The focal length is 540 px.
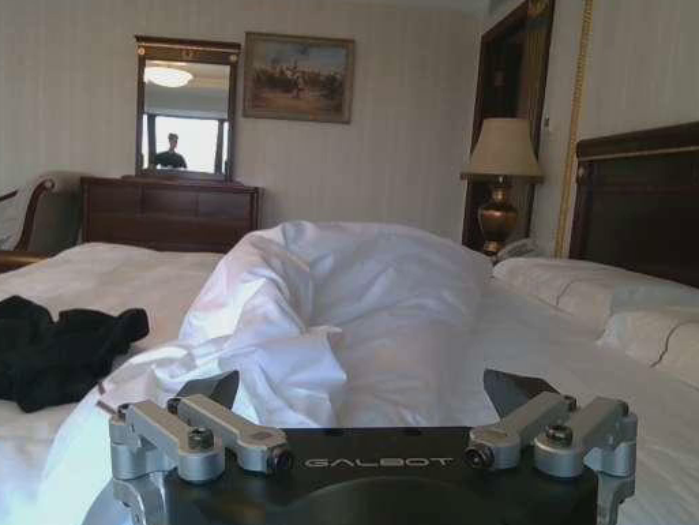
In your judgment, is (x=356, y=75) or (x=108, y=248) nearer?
(x=108, y=248)

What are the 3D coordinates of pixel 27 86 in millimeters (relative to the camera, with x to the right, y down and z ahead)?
(-2291, -1254, 3725)

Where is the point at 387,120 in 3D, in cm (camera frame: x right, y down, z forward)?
(28.2, -106.1, 402.4)

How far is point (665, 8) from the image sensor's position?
1980 mm

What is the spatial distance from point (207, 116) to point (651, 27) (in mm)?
2829

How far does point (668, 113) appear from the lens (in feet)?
6.35

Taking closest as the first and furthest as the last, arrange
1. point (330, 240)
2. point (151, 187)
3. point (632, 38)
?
1. point (330, 240)
2. point (632, 38)
3. point (151, 187)

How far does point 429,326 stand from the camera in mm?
943

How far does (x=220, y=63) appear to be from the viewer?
3.80 meters

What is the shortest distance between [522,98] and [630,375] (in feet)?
7.93

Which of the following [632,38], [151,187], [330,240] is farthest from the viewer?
[151,187]

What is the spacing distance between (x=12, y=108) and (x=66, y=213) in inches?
37.34

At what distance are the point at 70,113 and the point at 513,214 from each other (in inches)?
123.06

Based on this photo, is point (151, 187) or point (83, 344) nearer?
point (83, 344)

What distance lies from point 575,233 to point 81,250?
2.02m

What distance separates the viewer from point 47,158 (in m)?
3.81

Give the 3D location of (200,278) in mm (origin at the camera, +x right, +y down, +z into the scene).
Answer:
(-425, 46, 1524)

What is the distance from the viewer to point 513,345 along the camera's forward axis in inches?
50.02

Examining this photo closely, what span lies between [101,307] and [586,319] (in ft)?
4.26

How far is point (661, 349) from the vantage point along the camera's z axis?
117.3 centimetres

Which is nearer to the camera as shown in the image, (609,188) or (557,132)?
(609,188)

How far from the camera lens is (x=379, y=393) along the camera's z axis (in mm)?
701

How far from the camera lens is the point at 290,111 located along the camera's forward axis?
154.93 inches
